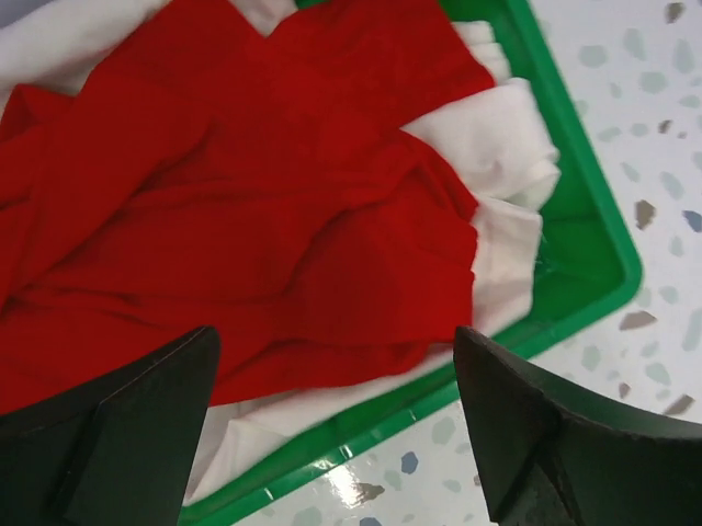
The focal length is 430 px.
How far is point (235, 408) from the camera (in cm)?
24.0
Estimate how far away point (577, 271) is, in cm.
25.3
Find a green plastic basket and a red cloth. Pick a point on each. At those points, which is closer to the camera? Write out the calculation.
Green plastic basket: at (588, 265), depth ≈ 24.3 cm
Red cloth: at (230, 181), depth ≈ 20.4 cm
Depths: 20.4 < 24.3
Closer: red cloth
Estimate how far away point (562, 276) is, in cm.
26.2
